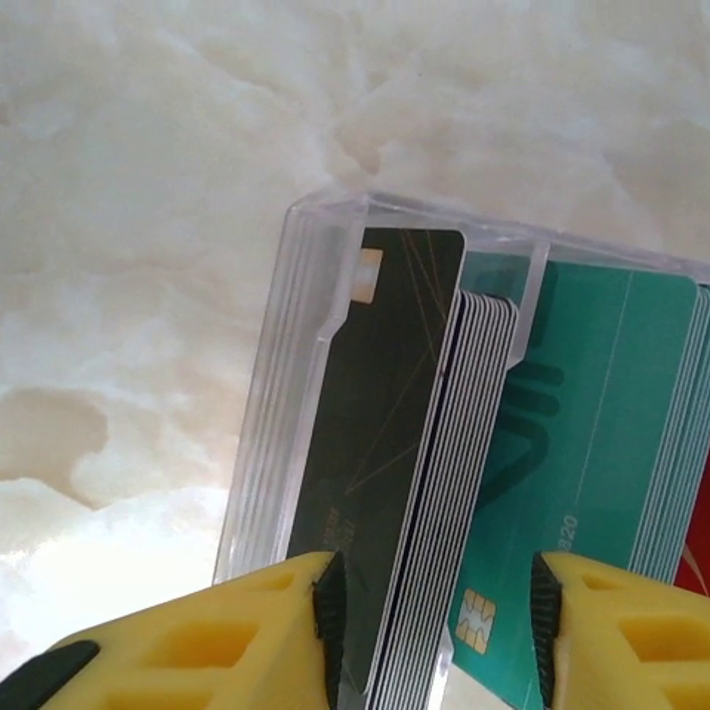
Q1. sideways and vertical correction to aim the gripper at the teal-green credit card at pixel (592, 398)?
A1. It needs 0.026 meters to the right and 0.024 meters up.

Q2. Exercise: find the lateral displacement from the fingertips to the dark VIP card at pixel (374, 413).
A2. Roughly 0.012 meters to the left.

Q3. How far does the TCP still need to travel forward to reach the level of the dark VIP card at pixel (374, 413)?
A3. Approx. 0.021 meters.

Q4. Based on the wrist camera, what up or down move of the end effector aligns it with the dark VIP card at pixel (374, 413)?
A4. Just 0.019 meters up.

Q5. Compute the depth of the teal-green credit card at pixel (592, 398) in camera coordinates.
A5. That's 0.098 meters.

